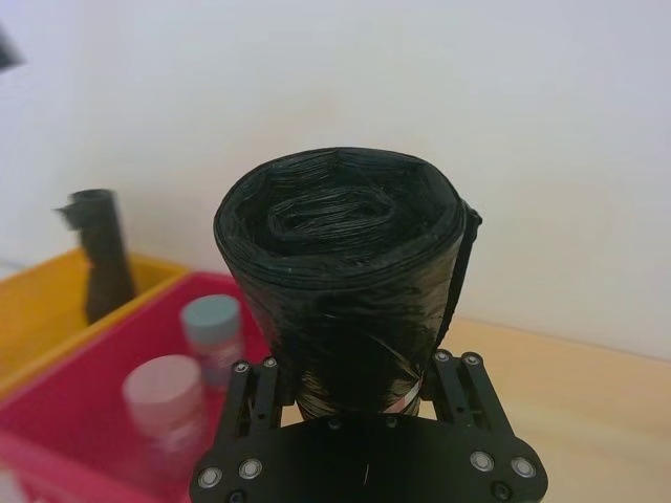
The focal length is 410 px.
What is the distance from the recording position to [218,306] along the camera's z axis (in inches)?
14.68

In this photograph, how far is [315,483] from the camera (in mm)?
100

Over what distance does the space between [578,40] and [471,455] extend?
10.80 inches

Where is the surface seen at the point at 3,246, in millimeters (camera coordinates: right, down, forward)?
(-506, -7, 618)

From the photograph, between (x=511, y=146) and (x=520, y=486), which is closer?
(x=520, y=486)

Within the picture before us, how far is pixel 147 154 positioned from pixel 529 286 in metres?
0.405

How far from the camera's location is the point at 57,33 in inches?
16.55

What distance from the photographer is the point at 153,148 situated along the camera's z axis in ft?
1.435

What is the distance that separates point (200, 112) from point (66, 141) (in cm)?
20.6

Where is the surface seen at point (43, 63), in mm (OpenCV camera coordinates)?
(-320, -205, 445)

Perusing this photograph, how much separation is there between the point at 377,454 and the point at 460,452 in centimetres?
2.1

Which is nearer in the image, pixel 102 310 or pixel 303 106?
pixel 303 106

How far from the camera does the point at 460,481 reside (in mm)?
98

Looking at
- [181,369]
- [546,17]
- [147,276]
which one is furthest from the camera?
[147,276]

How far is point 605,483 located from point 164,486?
0.329 m

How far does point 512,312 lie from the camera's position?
14.32 inches

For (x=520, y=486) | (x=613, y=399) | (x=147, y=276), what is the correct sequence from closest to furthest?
(x=520, y=486) < (x=613, y=399) < (x=147, y=276)

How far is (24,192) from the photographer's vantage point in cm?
54.8

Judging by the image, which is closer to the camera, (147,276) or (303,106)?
(303,106)

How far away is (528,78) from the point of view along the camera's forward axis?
281 mm

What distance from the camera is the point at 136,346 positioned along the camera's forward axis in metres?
0.387

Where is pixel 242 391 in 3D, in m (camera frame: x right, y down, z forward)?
(-0.032, 0.048, 0.140)

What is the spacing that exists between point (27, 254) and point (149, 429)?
0.474m
